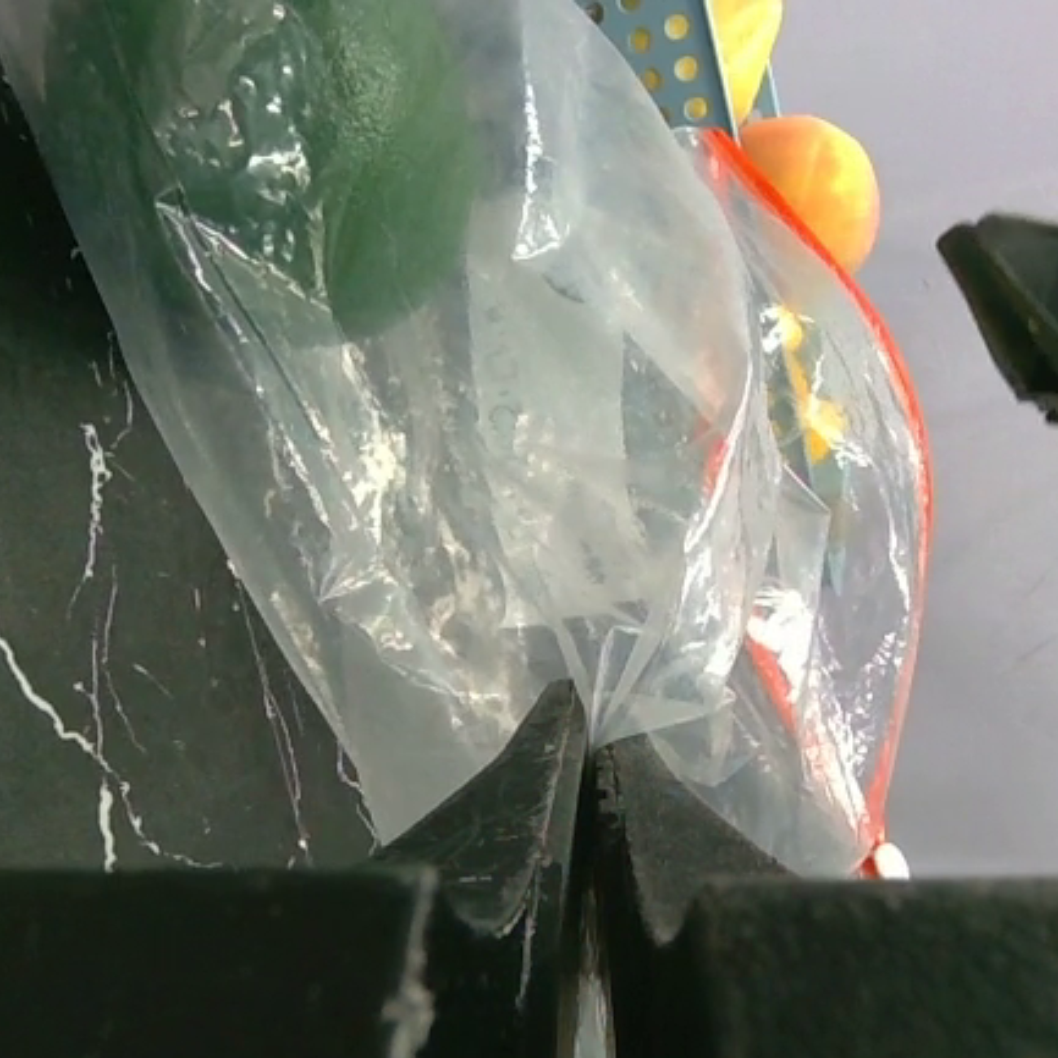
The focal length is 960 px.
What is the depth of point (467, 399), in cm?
17.3
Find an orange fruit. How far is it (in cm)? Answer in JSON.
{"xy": [814, 160], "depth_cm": 37.9}
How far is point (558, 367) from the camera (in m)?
0.169
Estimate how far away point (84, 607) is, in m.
0.158
